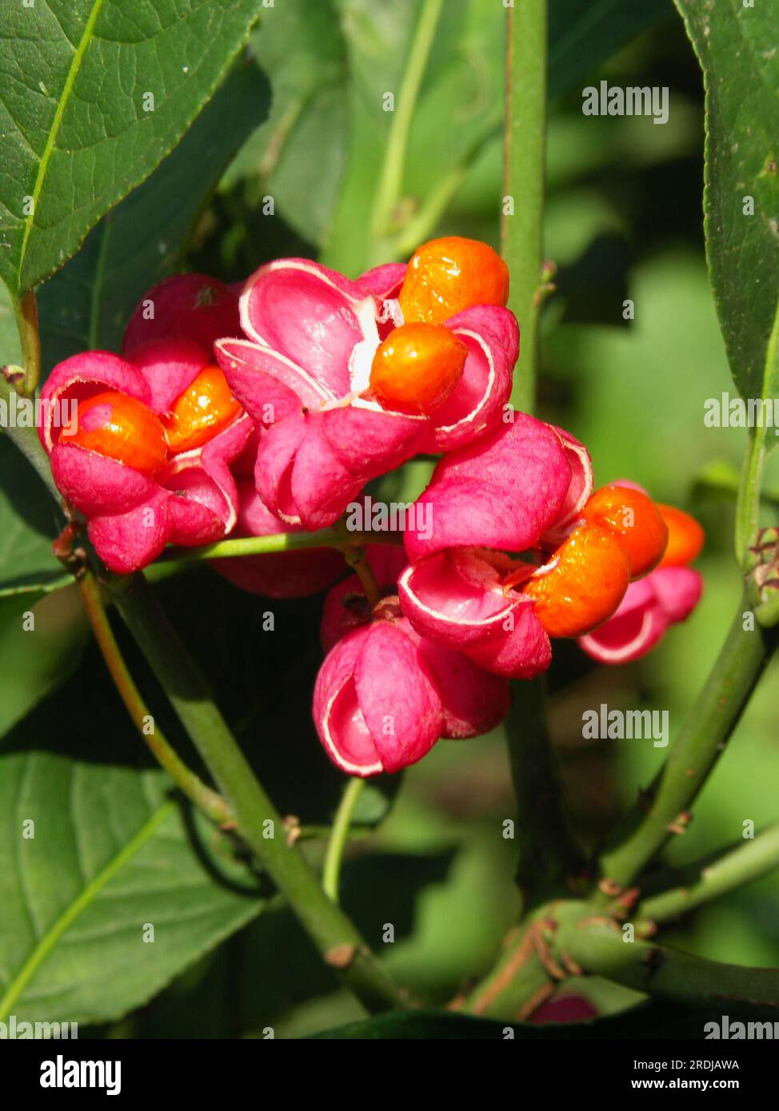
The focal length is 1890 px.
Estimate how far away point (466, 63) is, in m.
0.195
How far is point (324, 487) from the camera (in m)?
0.110
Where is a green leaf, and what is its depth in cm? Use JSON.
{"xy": [162, 224], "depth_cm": 14.3}
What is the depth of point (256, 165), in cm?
16.9
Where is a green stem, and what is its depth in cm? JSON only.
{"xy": [251, 801], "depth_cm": 13.0}
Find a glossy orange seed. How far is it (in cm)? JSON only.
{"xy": [453, 279], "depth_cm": 11.4}
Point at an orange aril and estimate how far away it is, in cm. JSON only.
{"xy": [581, 583], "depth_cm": 11.4}
